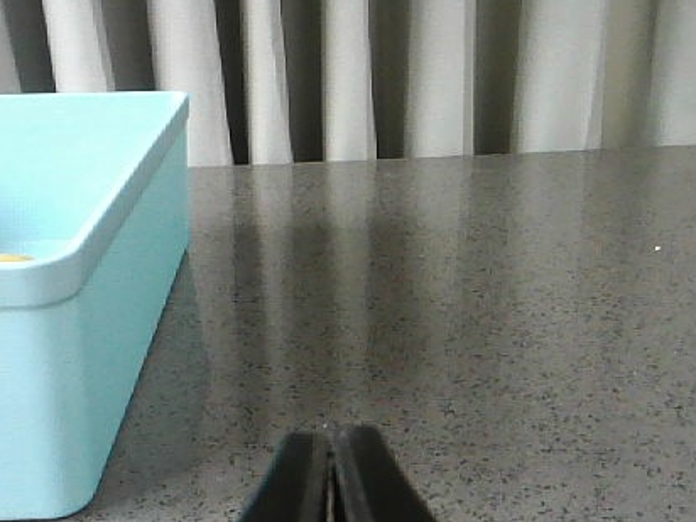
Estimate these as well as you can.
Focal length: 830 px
distance camera the spot at pixel 553,284
Use centimetres. A rough figure will do. Tell me briefly.
Roughly 50 cm.
Can you tell how far the spot at pixel 421,489 is from the camera? Use centimetres. A rough figure will do. Tell me briefly.
About 32 cm from the camera.
Depth check: which is nearer the camera, the spot at pixel 360,56 or the spot at pixel 21,227? Tell me briefly.
Going with the spot at pixel 21,227.
Can you tell if the spot at pixel 531,39 is closer to the camera than the spot at pixel 688,271? Return a boolean.
False
Checking: how far is the spot at pixel 320,161 from my camera right now? Use centimetres. A rough figure will do. Tell me briefly.
Close to 81 cm.
